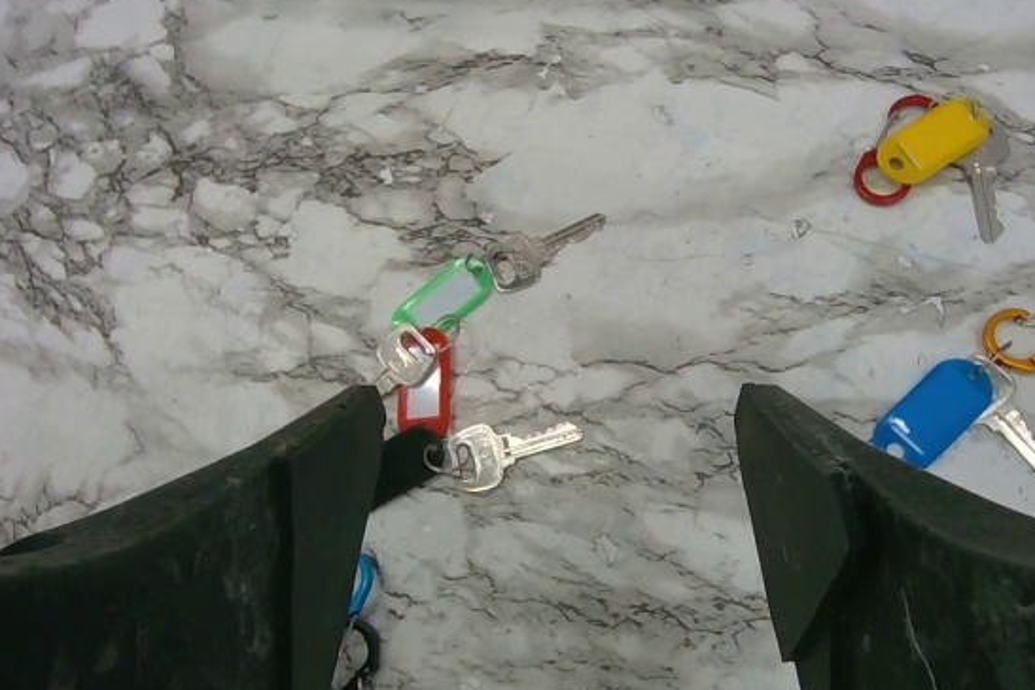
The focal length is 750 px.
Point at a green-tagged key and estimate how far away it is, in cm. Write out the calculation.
Location: (460, 286)
Opposite edges: (414, 326), (487, 266)
Apparent span = √((487 − 414)² + (326 − 266)²) = 94 px
Physical span ≈ 4.0 cm
Distance from the camera = focal length × physical span ÷ apparent span = 750 × 4.0 ÷ 94 = 31.9 cm
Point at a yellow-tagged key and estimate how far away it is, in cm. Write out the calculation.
Location: (952, 129)
Opposite edges: (919, 118), (948, 165)
Apparent span = √((948 − 919)² + (165 − 118)²) = 55 px
Physical span ≈ 2.2 cm
Distance from the camera = focal length × physical span ÷ apparent span = 750 × 2.2 ÷ 55 = 30.0 cm
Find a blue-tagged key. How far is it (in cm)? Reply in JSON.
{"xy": [952, 394], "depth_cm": 26.1}
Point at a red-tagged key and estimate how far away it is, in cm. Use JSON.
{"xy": [426, 407], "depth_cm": 29.7}
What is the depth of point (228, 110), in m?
0.371
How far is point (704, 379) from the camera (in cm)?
28.3
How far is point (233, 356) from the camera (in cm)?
32.4
